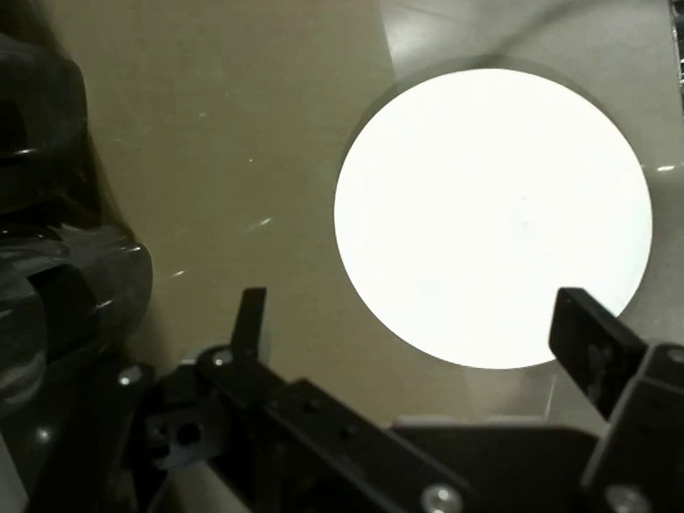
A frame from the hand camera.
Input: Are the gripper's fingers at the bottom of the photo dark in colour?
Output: Yes, they are dark.
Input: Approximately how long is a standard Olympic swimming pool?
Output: A standard Olympic swimming pool is 50 metres long.
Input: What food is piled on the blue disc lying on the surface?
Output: The disc is white rather than blue, and there is no food piled on it.
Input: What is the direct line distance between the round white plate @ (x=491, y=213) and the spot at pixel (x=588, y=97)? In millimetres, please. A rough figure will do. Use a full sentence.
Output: The straight-line distance between the round white plate @ (x=491, y=213) and the spot at pixel (x=588, y=97) is 90 millimeters.
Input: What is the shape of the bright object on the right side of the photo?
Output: The bright object is round.
